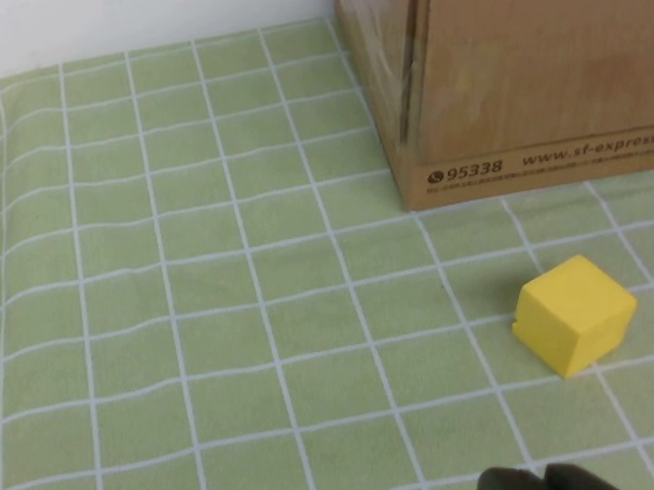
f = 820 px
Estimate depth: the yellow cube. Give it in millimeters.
around 376 mm
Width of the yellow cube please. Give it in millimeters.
around 53 mm
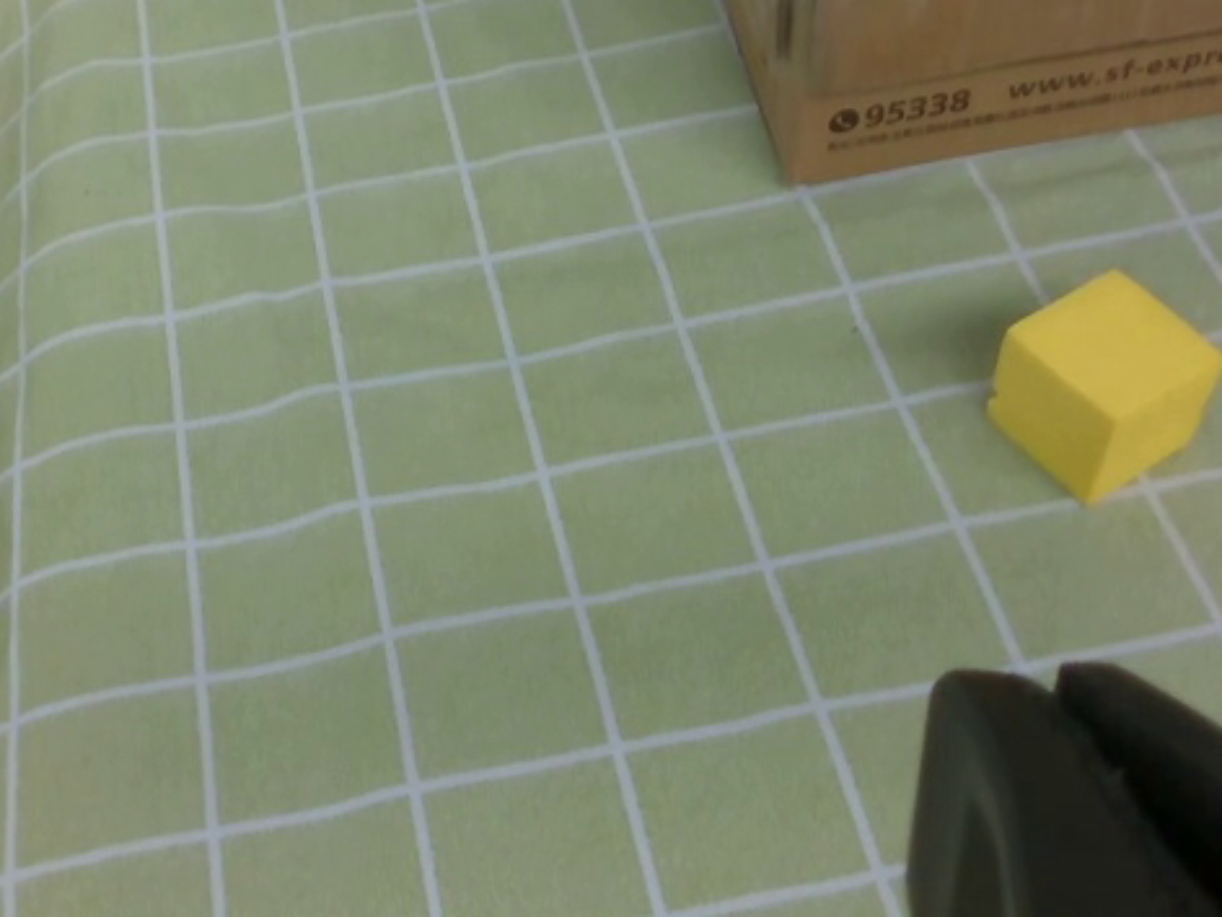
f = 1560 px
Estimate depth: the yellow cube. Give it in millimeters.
around 375 mm
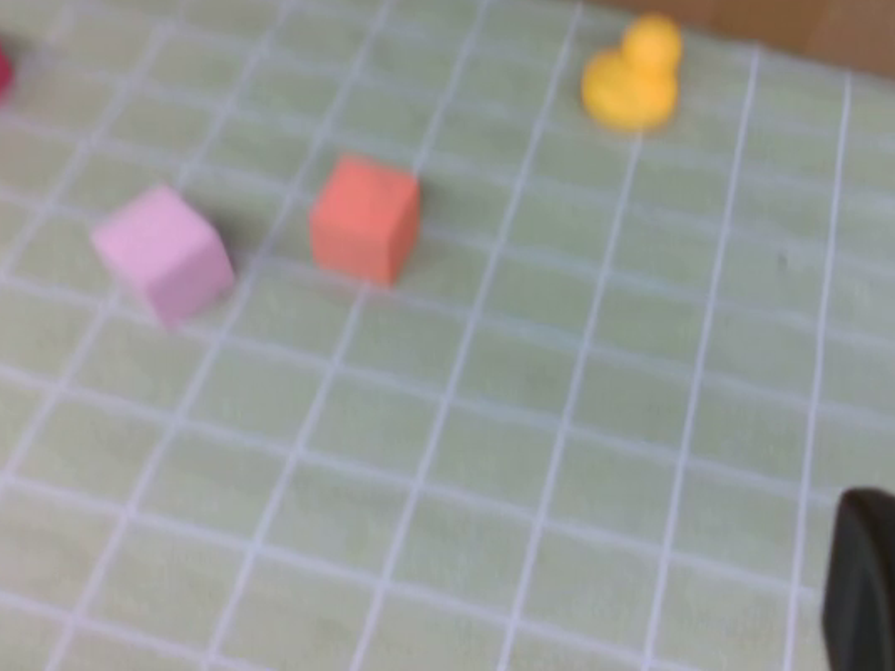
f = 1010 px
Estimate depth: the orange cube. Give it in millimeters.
around 407 mm
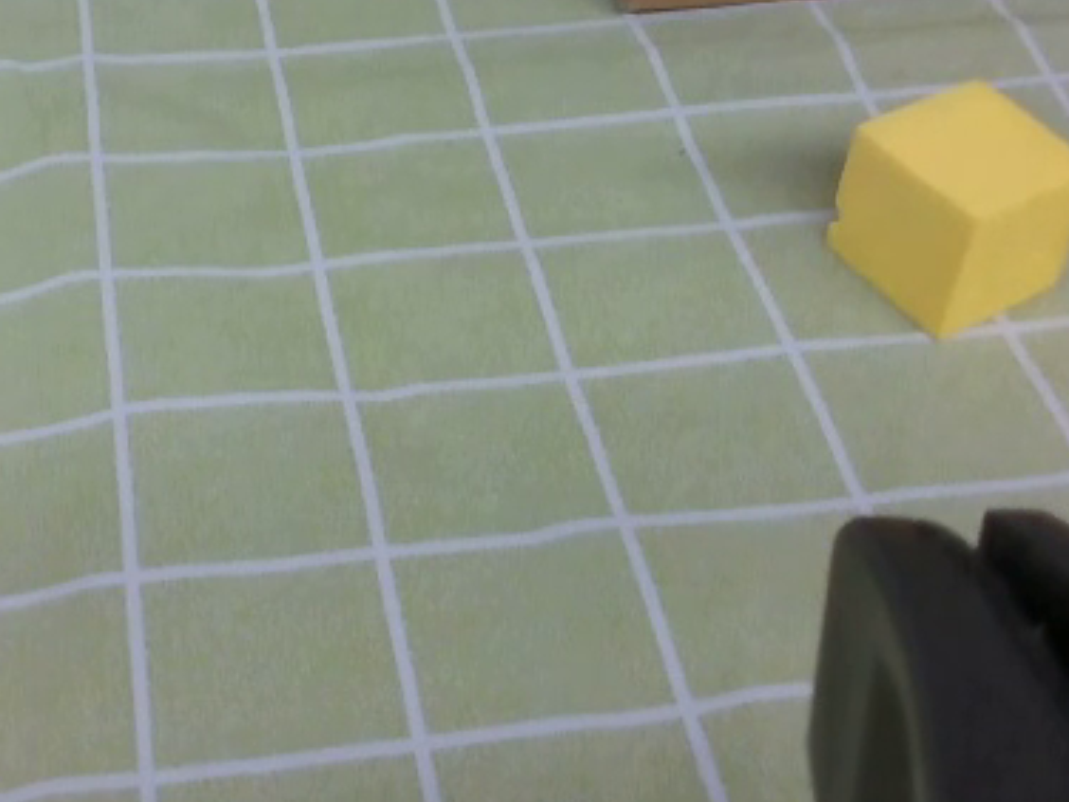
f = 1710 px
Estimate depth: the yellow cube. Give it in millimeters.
around 358 mm
